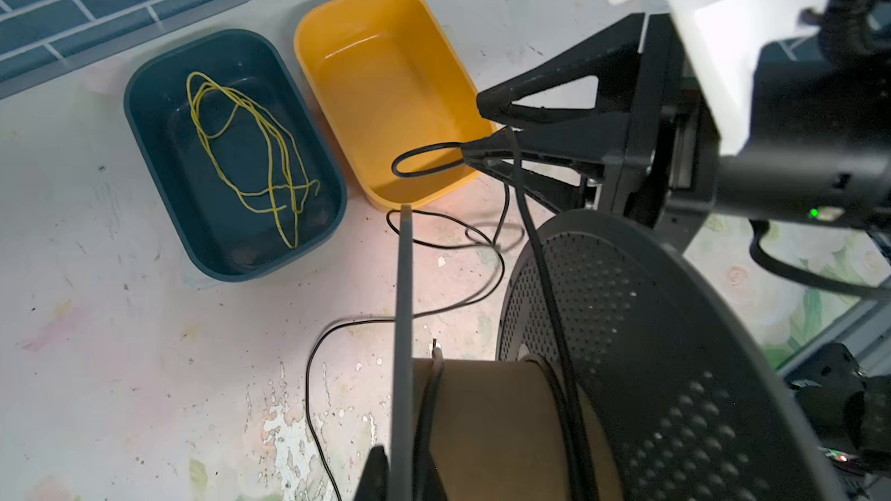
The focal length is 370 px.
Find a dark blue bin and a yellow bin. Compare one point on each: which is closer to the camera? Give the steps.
Dark blue bin: pixel (231, 238), depth ≈ 42.1 cm
Yellow bin: pixel (390, 81), depth ≈ 48.0 cm
Comparison: 42.1 < 48.0
Answer: dark blue bin
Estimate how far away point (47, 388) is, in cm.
38.1
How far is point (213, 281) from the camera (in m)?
0.415
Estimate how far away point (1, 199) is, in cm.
41.3
